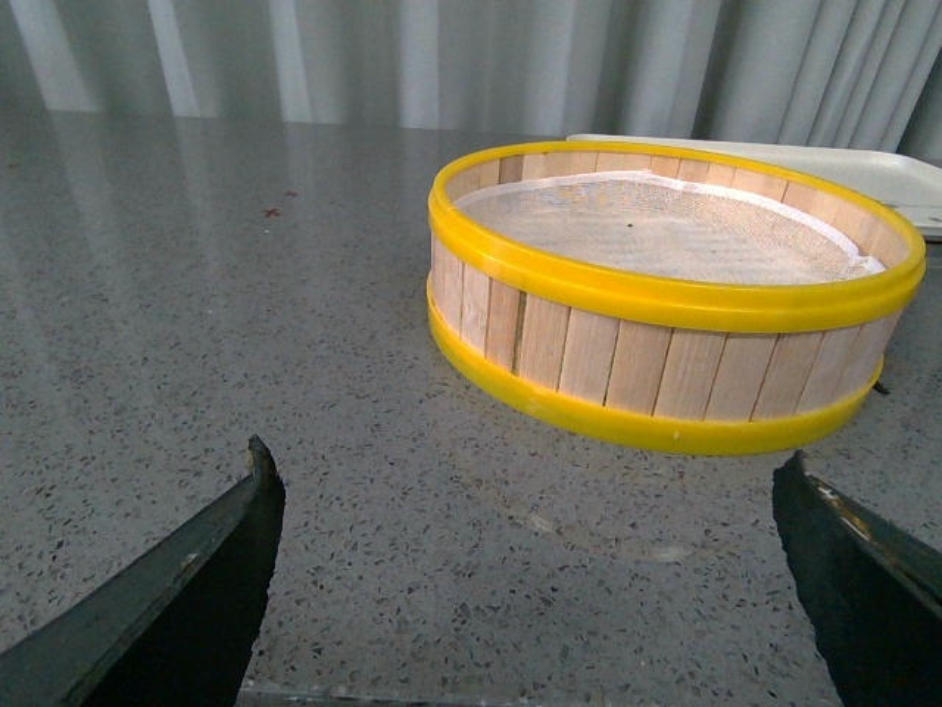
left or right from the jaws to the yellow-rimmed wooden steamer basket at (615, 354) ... right
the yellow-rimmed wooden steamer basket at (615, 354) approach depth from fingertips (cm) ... 10.0
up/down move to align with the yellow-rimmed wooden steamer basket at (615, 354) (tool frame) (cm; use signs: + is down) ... 3.0
